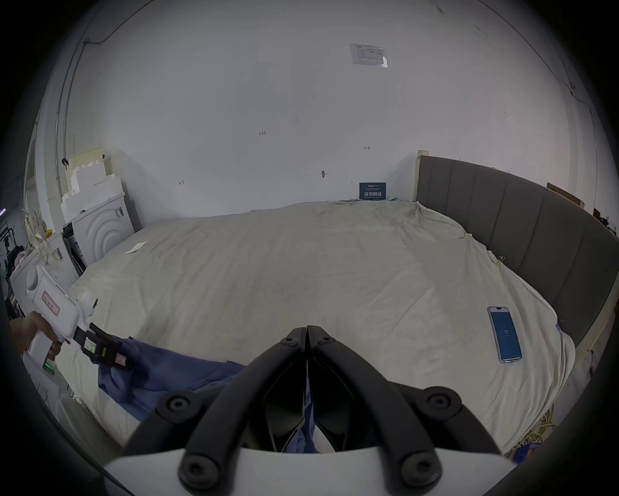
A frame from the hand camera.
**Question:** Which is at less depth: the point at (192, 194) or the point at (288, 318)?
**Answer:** Going with the point at (288, 318).

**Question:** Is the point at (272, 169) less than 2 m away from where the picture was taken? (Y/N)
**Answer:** Y

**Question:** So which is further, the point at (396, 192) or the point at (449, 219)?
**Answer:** The point at (396, 192) is further.

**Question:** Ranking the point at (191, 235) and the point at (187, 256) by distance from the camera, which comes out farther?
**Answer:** That's the point at (191, 235).

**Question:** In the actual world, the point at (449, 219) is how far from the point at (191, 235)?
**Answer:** Around 1.196 m.

